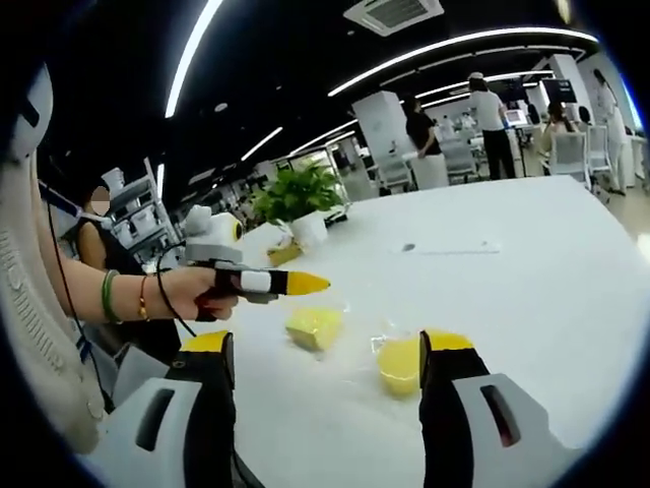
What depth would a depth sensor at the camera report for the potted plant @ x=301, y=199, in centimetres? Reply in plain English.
Roughly 80.2 cm from the viewpoint.
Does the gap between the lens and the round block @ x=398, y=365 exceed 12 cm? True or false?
true
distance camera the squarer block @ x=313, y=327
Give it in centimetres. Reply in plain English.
Its depth is about 35.3 cm.
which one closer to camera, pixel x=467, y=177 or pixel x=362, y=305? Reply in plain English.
Pixel x=362, y=305, by the look of it.
